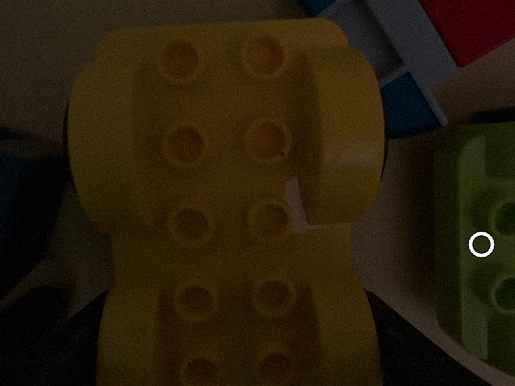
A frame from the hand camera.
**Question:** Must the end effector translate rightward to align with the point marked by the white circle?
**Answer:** Yep

